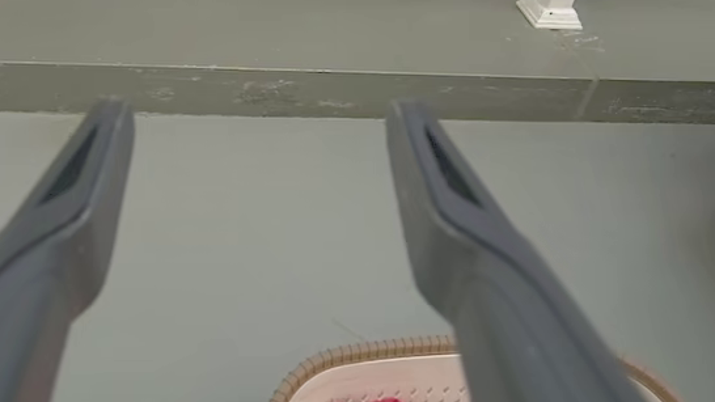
### does the camera sit more than 400 mm from the spot at pixel (650,49)
Write 1 for yes and 0 for no.
1

### From the camera, how far is the spot at pixel (515,45)? (Unit: millimetres) Answer in a sentence.
That's 895 mm.

### I need to know: is the spot at pixel (362,160) nearer the camera than the spot at pixel (520,389) is? Write 1 for yes and 0 for no.
0

### I want to know how far the spot at pixel (354,350) is from the spot at pixel (650,49). (Unit: millimetres) Tell me briefly.
~718 mm

### how far between the spot at pixel (604,53) and the spot at pixel (520,389)
(Unit: millimetres) Answer in a sentence.
It's about 929 mm.

### How far is the spot at pixel (354,350) from where the picture was taken? (Unit: millimetres) Tell me briefly.
Depth: 447 mm.

### What depth does the camera see the spot at pixel (604,53) at? (Unit: millimetres) Tell me briefly.
Roughly 918 mm from the viewpoint.

